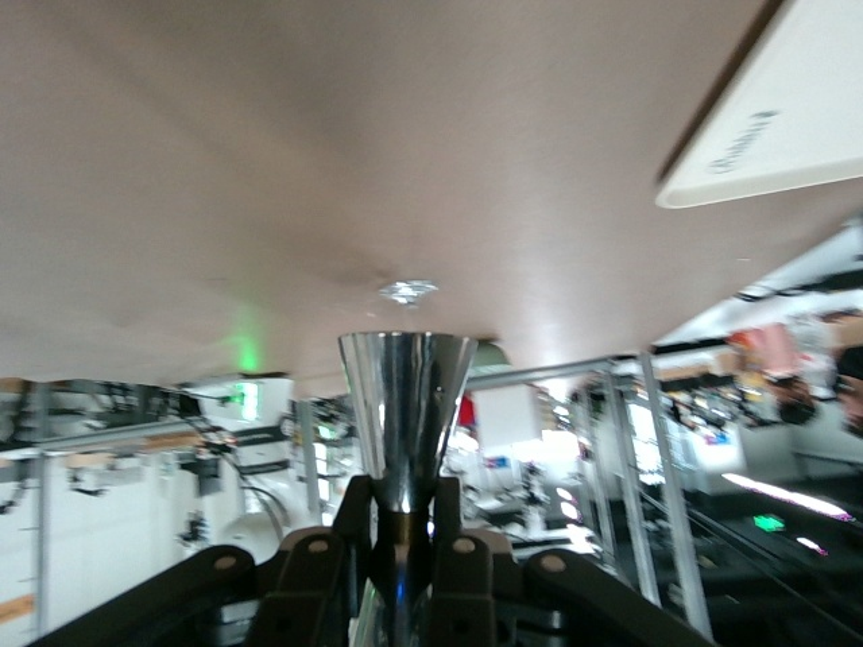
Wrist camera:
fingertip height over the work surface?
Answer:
About 19.6 cm.
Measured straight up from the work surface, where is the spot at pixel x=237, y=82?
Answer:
About 0.0 cm.
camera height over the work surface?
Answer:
About 16.8 cm.
